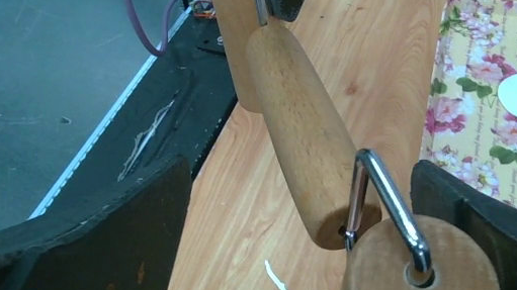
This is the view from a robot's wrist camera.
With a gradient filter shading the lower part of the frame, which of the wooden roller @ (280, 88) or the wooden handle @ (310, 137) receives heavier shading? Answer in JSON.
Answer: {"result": "the wooden handle"}
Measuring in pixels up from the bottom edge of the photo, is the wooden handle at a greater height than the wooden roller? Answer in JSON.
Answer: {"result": "no"}
